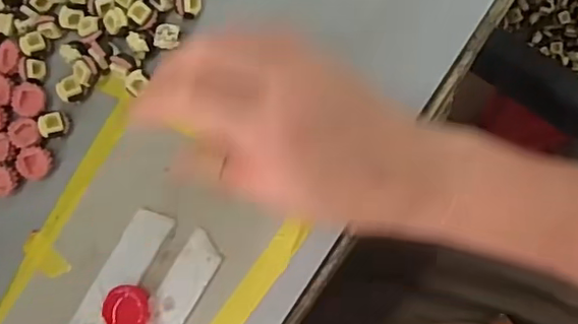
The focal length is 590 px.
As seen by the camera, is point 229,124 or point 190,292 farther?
point 190,292

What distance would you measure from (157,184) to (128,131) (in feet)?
0.12

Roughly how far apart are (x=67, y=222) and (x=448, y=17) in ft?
0.82

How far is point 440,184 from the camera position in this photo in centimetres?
26.3

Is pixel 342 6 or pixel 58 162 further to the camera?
pixel 58 162

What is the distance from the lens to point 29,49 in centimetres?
36.3

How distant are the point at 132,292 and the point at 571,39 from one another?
481 mm

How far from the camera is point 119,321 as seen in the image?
33.2 centimetres

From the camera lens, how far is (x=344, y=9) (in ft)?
1.06

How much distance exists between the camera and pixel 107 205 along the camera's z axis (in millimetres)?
351

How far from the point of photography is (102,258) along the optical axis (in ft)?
1.15

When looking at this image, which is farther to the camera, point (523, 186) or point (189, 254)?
point (189, 254)

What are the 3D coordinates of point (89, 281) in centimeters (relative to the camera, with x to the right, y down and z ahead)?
(-11.8, 7.1, 35.0)

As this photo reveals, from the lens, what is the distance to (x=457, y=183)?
0.26 meters

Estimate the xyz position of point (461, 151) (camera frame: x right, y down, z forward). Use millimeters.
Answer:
(78, -5, 265)

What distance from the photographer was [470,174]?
26.3 centimetres

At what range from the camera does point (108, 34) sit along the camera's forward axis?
0.35 m

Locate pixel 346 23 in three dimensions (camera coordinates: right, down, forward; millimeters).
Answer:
(31, -74, 321)

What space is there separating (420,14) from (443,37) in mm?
17

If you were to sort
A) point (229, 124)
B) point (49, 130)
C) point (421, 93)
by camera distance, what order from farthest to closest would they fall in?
1. point (49, 130)
2. point (421, 93)
3. point (229, 124)

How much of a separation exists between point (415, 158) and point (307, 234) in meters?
0.09

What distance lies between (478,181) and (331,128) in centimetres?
7.1

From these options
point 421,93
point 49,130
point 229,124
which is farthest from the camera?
point 49,130
